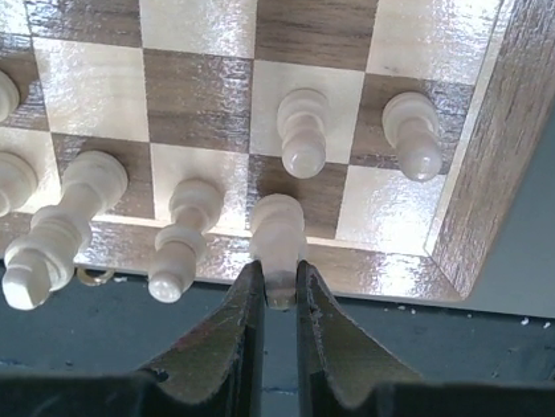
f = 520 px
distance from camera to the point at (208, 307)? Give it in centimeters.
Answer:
23.4 cm
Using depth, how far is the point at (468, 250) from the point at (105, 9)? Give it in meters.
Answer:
0.134 m
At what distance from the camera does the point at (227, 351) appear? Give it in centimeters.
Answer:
8.6 cm
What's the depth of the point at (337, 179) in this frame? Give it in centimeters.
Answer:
16.2 cm
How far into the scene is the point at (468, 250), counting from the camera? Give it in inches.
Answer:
6.9 in
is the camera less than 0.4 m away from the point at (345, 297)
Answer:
yes
